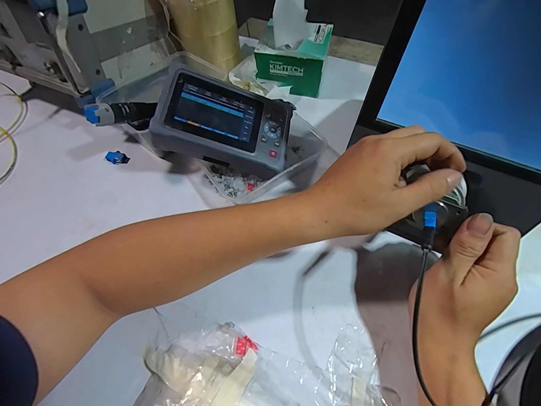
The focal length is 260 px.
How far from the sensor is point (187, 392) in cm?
23.3

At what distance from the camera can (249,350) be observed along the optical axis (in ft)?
0.89

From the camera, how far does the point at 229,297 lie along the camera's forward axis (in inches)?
11.85

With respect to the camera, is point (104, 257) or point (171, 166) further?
point (171, 166)

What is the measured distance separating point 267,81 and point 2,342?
47.9cm

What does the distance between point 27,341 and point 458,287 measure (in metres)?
0.33

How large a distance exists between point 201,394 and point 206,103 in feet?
1.02

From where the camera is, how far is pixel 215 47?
0.46 m

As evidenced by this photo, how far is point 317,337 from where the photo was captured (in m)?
0.28

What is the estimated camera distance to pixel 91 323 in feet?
0.73

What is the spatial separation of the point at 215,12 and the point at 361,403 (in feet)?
1.78

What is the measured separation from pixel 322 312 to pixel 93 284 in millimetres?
228

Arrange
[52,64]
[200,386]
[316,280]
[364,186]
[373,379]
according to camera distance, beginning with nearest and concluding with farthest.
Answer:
[364,186]
[200,386]
[373,379]
[316,280]
[52,64]

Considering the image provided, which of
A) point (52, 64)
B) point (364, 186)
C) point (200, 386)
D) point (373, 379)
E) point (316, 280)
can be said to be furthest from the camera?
point (52, 64)

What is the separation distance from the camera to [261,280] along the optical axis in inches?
12.27

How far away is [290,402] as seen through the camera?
24.8 cm

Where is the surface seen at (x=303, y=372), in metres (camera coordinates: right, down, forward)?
(0.033, 0.170, 0.264)

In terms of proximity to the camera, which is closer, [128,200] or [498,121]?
[498,121]

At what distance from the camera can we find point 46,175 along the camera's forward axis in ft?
1.31

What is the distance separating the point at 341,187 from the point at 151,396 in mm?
260

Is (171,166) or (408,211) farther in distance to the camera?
(171,166)

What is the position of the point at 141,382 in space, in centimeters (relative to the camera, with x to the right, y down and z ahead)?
(-12.7, 17.7, 26.0)

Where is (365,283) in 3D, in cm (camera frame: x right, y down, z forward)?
(11.3, 9.6, 31.2)
